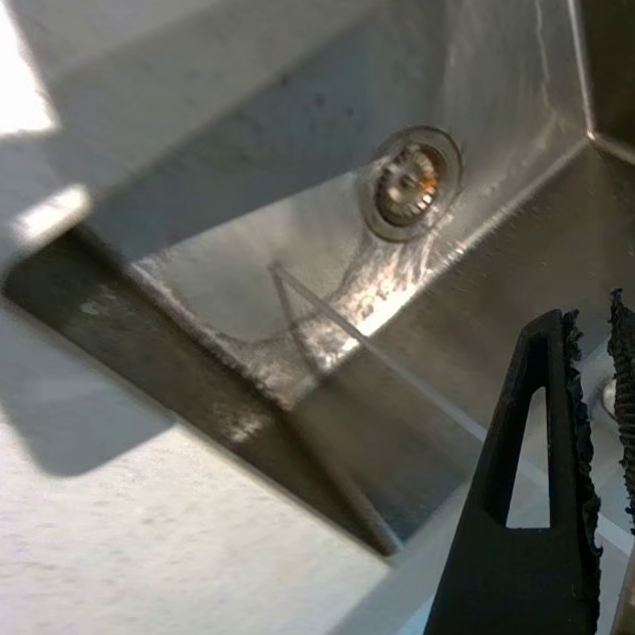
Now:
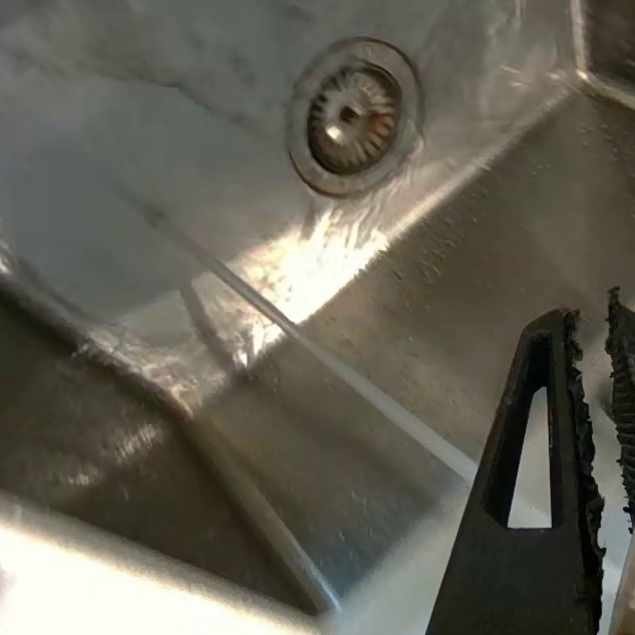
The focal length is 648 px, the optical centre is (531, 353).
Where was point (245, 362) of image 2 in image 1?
[328, 367]
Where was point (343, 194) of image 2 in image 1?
[403, 239]
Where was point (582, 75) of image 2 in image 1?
[590, 135]
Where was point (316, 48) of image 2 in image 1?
[385, 138]
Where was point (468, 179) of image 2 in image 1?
[500, 221]
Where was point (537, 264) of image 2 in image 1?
[551, 291]
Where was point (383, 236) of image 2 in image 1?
[433, 269]
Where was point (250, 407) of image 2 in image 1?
[331, 402]
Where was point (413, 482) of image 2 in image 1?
[454, 460]
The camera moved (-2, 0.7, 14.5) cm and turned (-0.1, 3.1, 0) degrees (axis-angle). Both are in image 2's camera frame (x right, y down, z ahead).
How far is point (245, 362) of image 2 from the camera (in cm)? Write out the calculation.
In image 1: (328, 367)
Lens distortion: small
Without the rotation = (328, 367) rotated by (0.1, -3.1, 0) degrees = (289, 366)
Parallax in x = 289 - 245 = 44 px
Pixels from centre = 289 - 531 = -242 px
Depth = (focal length * move right - pixels from centre * move ahead) / parallax = (648 * (-2) - (-242) * 14.5) / 44 = (-1296 - (-3509)) / 44 = 2213 / 44 = 50.3 cm
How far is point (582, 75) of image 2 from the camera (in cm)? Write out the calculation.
In image 1: (590, 135)
Lens distortion: small
Without the rotation = (590, 135) rotated by (0.1, -3.1, 0) degrees = (555, 134)
Parallax in y = 134 - 75 = 59 px
Pixels from centre = 134 - 353 = -219 px
Depth = (focal length * move down - pixels from centre * move ahead) / parallax = (648 * 0.7 - (-219) * 14.5) / 59 = (453.6 - (-3175.5)) / 59 = 3629.1 / 59 = 61.5 cm
